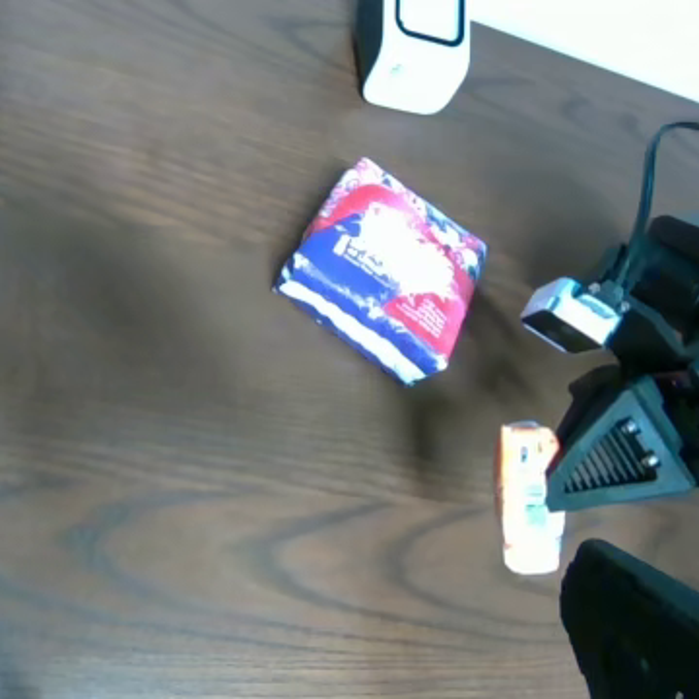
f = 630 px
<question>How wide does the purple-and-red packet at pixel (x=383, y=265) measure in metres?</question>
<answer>0.137 metres</answer>
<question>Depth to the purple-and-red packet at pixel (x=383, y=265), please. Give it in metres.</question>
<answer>0.464 metres</answer>
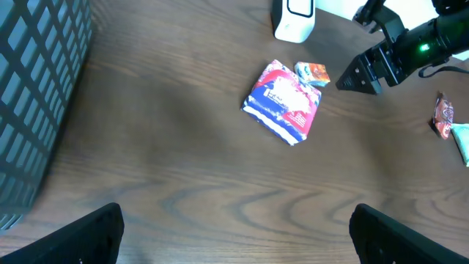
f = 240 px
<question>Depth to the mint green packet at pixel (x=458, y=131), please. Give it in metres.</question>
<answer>0.711 metres</answer>
